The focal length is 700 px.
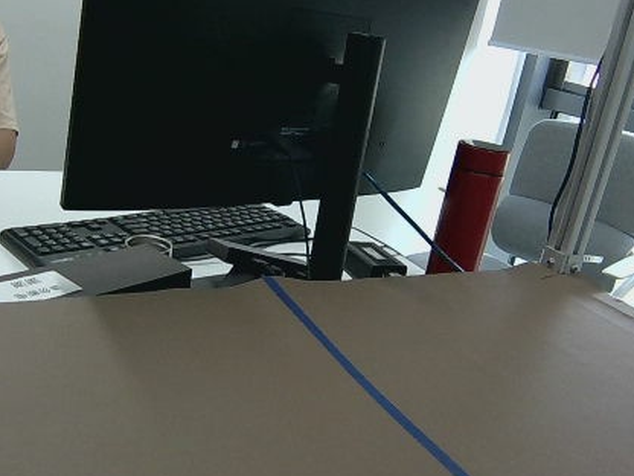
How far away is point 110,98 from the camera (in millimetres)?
630

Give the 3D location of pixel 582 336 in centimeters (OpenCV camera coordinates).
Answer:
(25.1, 9.3, 69.4)

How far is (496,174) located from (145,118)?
43.4 centimetres

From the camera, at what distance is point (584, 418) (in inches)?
21.56

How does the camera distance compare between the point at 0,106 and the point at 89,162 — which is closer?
the point at 89,162

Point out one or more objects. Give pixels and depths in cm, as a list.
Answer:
- monitor (270, 60): 72.3 cm

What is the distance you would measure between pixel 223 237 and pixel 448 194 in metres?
0.321

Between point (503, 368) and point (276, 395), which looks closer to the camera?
point (276, 395)

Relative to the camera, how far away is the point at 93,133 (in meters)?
0.634

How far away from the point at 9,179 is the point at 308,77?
0.610 meters

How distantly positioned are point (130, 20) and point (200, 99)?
10.8cm

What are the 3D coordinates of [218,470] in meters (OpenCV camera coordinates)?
(-0.057, 0.134, 0.406)

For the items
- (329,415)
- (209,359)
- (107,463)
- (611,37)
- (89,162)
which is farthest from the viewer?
(611,37)

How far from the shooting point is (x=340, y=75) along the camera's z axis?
72.5 cm

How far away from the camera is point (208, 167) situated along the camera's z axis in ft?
2.397

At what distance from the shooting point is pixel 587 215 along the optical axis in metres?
0.826

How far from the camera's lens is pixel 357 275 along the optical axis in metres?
0.983

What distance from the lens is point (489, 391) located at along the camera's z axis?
0.559m
